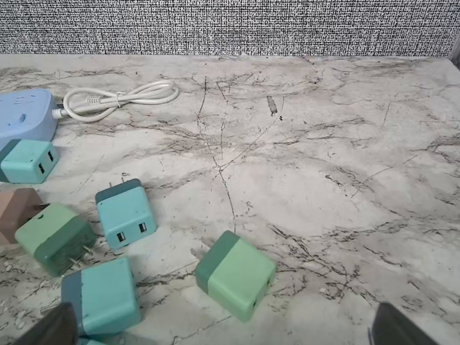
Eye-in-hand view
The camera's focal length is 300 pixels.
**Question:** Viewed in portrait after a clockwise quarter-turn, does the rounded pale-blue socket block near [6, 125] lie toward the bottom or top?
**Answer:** top

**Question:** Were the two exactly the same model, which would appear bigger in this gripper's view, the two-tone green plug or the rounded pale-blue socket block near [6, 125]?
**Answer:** the two-tone green plug

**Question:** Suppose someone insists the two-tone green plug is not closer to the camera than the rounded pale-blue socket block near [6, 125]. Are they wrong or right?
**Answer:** wrong

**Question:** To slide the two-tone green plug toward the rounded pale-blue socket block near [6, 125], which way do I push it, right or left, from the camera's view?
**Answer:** left

